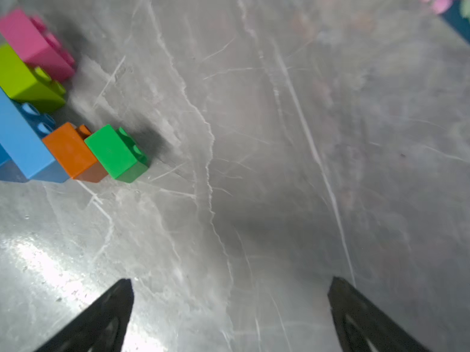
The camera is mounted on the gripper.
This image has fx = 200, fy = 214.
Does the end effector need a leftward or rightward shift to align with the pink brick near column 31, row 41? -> Left, that's it.
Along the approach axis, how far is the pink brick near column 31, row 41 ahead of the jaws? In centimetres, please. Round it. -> About 10 cm.
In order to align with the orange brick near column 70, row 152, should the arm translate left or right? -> Easy: left.
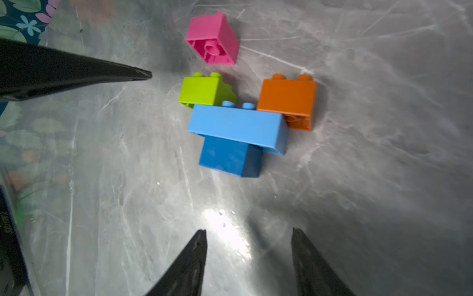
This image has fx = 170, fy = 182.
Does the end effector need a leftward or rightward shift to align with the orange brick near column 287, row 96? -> Right, that's it.
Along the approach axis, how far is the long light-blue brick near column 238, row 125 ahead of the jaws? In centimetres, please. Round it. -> About 3 cm.
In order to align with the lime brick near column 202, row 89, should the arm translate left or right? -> Easy: left.
